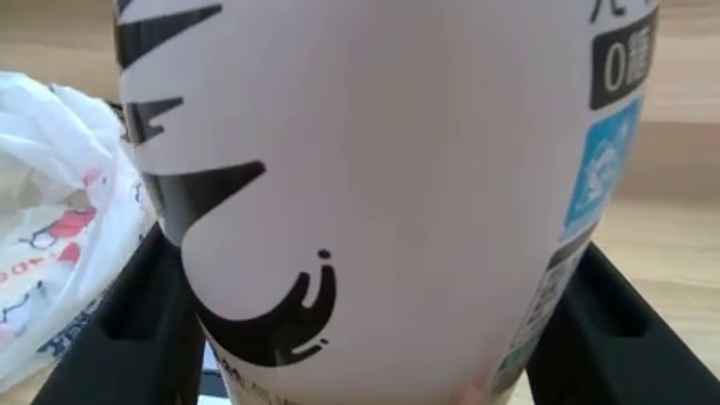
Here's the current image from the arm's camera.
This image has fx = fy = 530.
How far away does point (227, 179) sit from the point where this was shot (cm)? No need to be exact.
6
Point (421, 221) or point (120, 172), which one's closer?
point (421, 221)
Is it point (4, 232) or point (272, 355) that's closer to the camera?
point (272, 355)
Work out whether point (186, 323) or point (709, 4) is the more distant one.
point (709, 4)
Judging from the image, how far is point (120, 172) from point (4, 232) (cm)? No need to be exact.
13
